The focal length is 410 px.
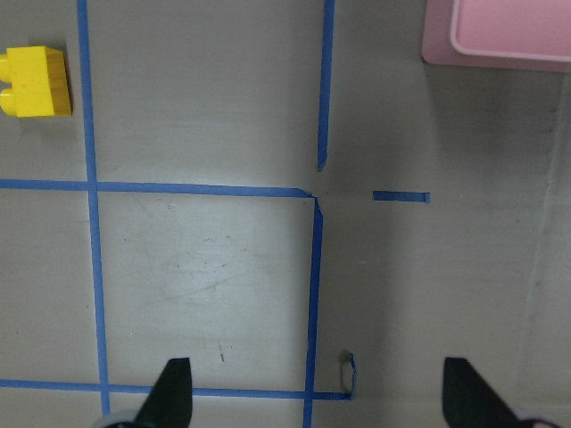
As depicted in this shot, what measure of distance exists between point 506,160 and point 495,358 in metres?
0.23

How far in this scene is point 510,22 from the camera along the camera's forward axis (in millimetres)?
399

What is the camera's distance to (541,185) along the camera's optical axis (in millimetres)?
432

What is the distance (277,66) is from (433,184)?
0.20 meters

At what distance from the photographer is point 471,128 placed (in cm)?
42.0

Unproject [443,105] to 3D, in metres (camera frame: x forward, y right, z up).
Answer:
(0.416, 0.157, 0.111)

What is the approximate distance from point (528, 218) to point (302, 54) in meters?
0.29

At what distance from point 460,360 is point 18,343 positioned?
20.05 inches

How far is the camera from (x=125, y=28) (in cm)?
40.5

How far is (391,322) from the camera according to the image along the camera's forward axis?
0.46m

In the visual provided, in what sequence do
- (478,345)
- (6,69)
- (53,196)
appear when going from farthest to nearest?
1. (478,345)
2. (53,196)
3. (6,69)

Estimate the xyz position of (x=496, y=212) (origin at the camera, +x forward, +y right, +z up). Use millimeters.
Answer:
(438, 221, 3)

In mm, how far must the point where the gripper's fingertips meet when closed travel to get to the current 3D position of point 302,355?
329

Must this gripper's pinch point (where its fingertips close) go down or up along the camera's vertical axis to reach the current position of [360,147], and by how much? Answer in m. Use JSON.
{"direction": "up", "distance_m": 0.128}

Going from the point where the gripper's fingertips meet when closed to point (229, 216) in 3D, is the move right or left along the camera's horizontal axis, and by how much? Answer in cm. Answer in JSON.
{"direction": "left", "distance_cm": 7.4}

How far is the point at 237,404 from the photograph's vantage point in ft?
1.60

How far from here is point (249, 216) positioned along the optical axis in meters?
0.44

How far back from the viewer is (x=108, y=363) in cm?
47.8

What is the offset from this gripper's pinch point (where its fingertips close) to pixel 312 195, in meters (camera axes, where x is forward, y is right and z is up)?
(0.276, 0.014, 0.079)

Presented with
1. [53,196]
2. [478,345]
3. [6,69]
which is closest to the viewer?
[6,69]

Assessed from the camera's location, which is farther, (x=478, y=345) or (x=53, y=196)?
(x=478, y=345)

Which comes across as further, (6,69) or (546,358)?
(546,358)

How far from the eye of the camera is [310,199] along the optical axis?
0.44 metres

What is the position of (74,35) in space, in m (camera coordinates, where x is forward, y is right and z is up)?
(0.407, -0.211, 0.178)

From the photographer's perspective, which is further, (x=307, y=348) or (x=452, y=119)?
(x=307, y=348)

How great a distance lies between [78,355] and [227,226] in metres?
0.23

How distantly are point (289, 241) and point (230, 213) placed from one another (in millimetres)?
70
